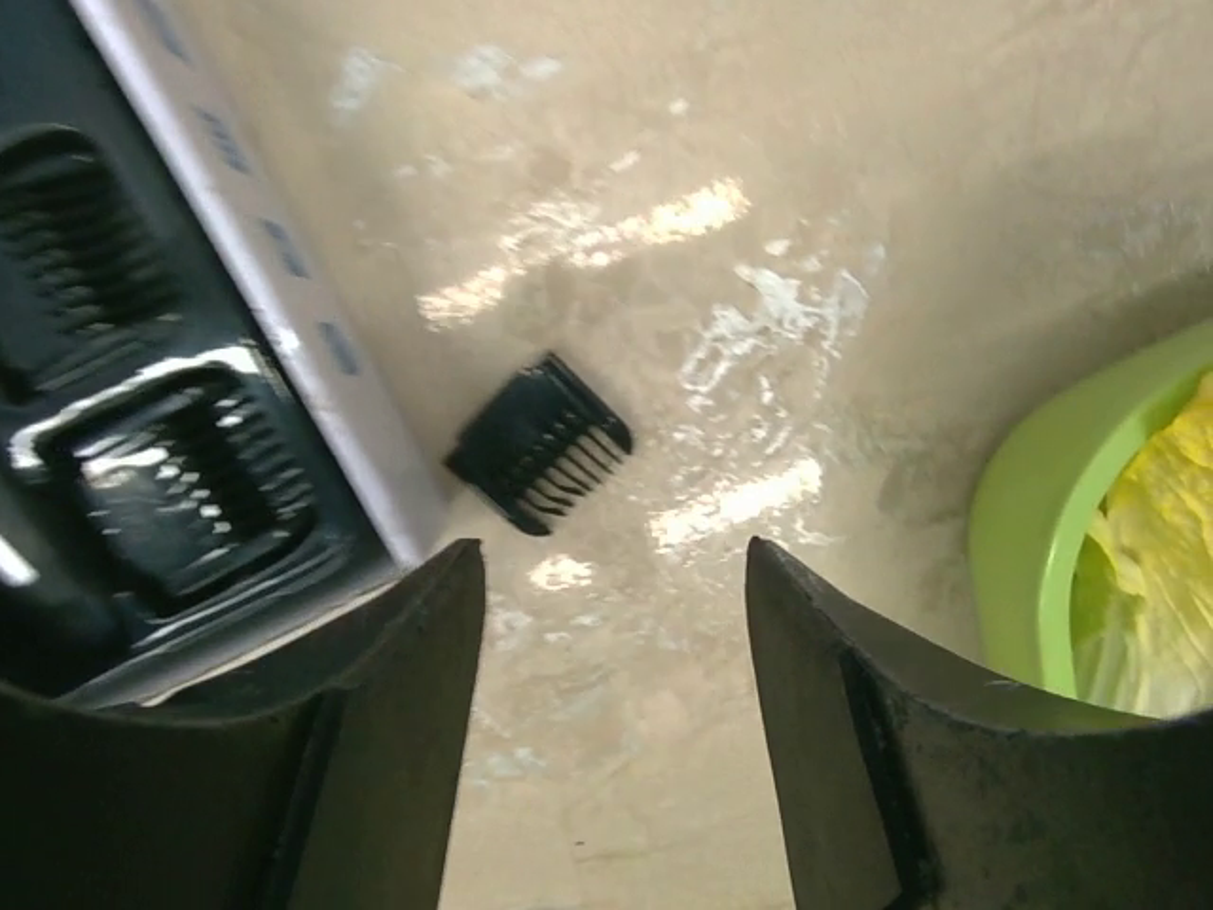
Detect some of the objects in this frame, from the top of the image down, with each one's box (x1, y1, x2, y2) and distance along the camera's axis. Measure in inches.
1. white box: [72, 0, 445, 701], 6.9 in
2. black plastic tray: [0, 0, 390, 694], 7.1 in
3. green bowl: [969, 320, 1213, 698], 7.9 in
4. black hair clipper guard: [445, 353, 633, 537], 9.2 in
5. yellow plastic bag: [1071, 373, 1213, 717], 8.1 in

